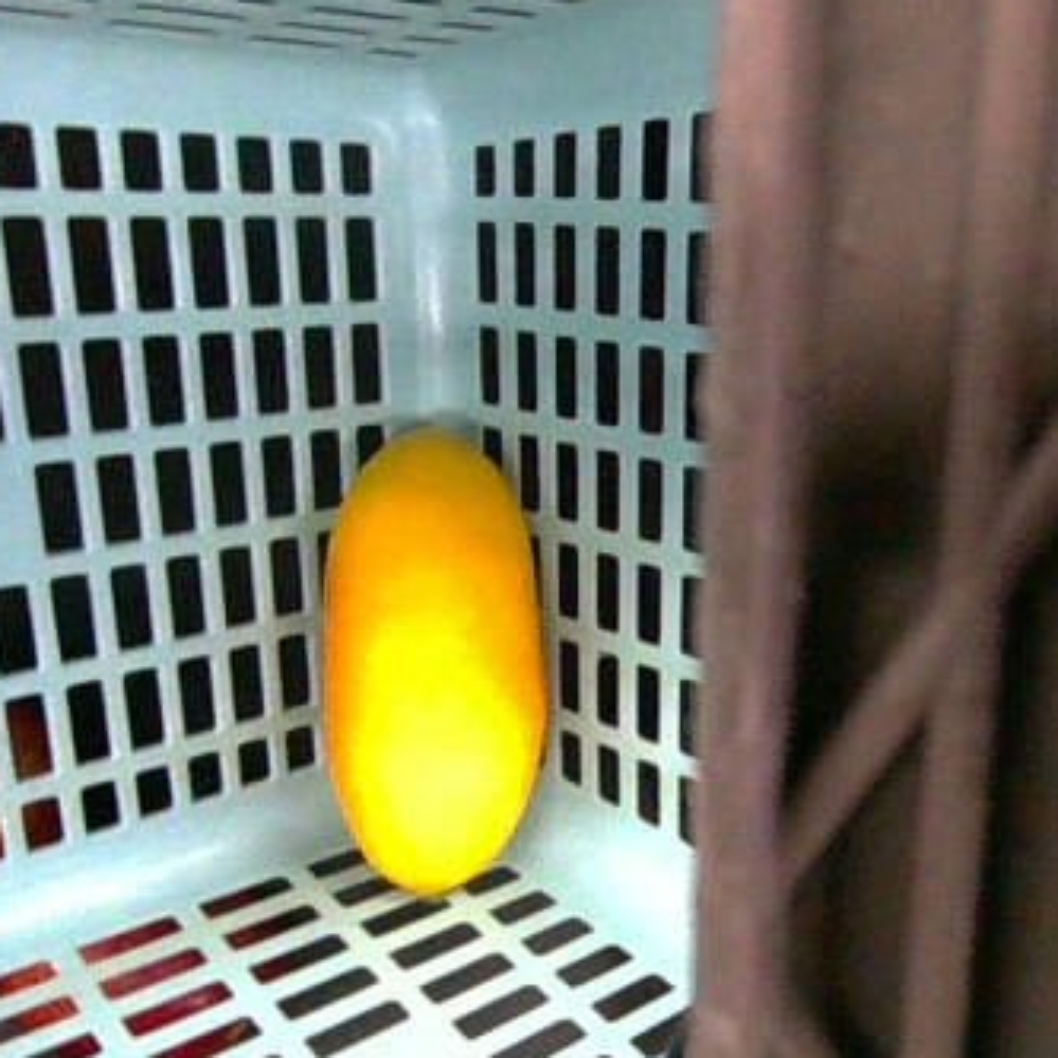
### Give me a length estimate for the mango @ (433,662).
roughly 11.4 cm

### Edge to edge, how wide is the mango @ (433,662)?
roughly 5.3 cm

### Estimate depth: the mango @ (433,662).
roughly 29.7 cm

